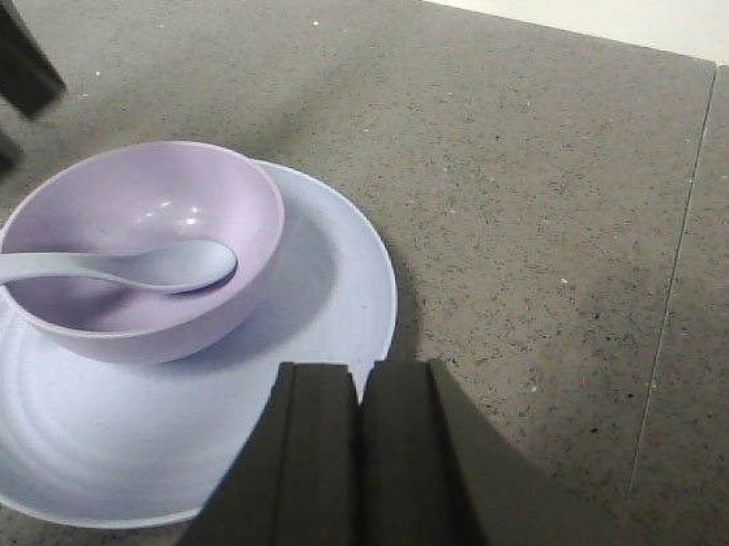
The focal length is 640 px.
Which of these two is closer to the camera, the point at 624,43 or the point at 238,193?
the point at 238,193

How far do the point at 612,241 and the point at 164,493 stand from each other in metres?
0.28

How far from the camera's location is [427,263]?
14.89 inches

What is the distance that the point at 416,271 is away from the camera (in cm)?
37.3

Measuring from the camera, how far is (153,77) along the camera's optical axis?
51.5 cm

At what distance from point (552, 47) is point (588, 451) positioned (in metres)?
0.38

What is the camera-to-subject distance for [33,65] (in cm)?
27.7

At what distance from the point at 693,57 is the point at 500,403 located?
0.40 meters

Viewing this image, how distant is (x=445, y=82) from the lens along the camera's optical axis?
51.5 centimetres

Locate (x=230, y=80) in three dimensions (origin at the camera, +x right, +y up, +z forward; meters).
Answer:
(-0.108, 0.156, 0.513)

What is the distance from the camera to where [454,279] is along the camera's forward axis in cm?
37.0

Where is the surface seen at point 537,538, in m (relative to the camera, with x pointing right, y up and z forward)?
(0.018, -0.027, 0.069)

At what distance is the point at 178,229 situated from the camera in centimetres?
36.8

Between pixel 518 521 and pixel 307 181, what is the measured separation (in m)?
0.32

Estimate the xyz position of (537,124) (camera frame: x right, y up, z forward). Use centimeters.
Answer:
(12.9, 11.1, 47.6)

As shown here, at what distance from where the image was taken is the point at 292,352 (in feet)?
1.07

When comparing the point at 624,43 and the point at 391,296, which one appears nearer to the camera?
the point at 391,296

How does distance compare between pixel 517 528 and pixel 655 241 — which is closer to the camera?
pixel 517 528

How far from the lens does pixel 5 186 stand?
0.42 meters

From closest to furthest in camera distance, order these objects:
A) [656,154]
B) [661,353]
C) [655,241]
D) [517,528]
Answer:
[517,528] → [661,353] → [655,241] → [656,154]

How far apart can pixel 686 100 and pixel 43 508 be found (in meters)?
0.50

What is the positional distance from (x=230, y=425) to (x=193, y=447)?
0.71 inches

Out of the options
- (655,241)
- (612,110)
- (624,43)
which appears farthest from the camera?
(624,43)
